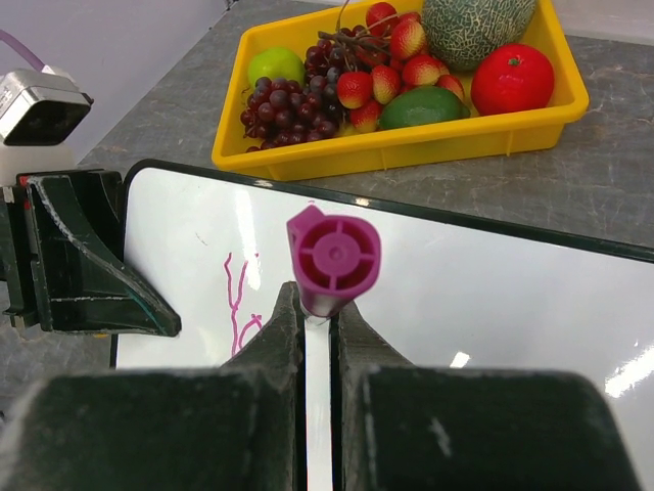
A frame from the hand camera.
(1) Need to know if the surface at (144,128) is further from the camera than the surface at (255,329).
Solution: Yes
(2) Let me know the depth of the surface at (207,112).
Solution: 23.2 inches
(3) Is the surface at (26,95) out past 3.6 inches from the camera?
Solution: Yes
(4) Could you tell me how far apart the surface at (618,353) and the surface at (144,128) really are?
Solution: 25.2 inches
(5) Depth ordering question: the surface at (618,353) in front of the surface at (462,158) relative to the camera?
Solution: Yes
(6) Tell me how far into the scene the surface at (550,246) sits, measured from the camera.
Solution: 6.4 inches
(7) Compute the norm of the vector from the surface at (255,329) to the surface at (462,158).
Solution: 11.7 inches
